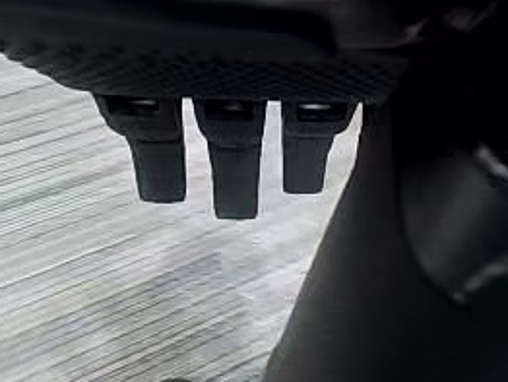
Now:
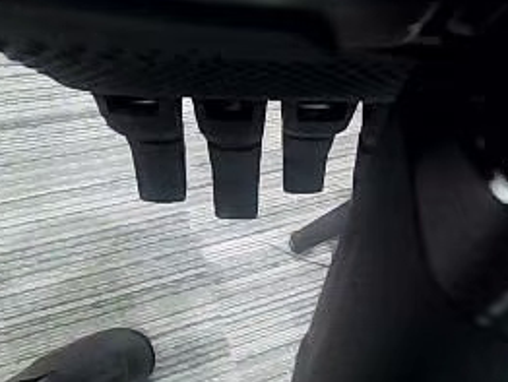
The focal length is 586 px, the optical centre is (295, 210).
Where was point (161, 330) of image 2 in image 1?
[210, 376]
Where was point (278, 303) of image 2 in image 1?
hidden
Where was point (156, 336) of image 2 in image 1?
out of view
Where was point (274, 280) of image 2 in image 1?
hidden
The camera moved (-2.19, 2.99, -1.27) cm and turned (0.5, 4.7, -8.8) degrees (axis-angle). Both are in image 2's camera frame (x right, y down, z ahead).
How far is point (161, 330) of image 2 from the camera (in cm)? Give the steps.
Same point in image 1: (210, 376)
Lens distortion: small
Corrected for the turn = (210, 376) rotated by (-0.5, -4.7, 8.8) degrees = (135, 365)
Parallax in y = 365 - 330 = 35 px
Pixels from centre = 365 - 210 = 155 px
Depth = (focal length * move down - pixels from centre * move ahead) / parallax = (586 * 2.99 - 155 * (-1.27)) / 35 = (1752.14 - (-196.85)) / 35 = 1948.99 / 35 = 55.7 cm
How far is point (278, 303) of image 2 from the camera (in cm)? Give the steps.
Same point in image 1: hidden, so can't triangulate
Estimated depth: about 59.5 cm
